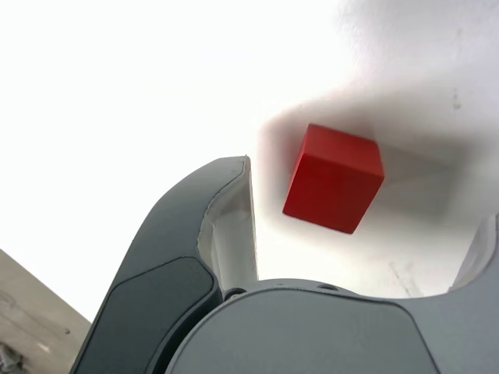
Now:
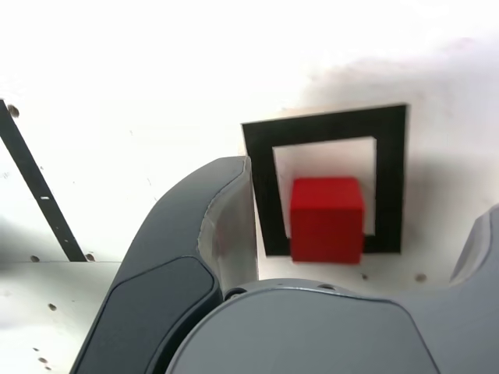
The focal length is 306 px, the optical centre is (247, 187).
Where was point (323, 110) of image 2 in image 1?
out of view
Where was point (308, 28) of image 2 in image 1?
out of view
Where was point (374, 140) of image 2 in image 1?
out of view
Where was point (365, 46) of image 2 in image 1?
out of view
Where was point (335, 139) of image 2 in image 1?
out of view
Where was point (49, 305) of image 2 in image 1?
out of view
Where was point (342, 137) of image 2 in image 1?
out of view
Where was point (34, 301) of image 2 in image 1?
out of view
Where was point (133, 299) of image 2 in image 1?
on the gripper
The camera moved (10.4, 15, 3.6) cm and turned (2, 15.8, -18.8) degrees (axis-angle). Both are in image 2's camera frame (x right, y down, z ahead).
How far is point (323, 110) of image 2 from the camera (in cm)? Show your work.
In image 1: out of view, so can't triangulate
Depth by eye ≈ 18.0 cm
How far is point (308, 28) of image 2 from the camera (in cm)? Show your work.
In image 1: out of view, so can't triangulate
Depth by eye ≈ 16.2 cm
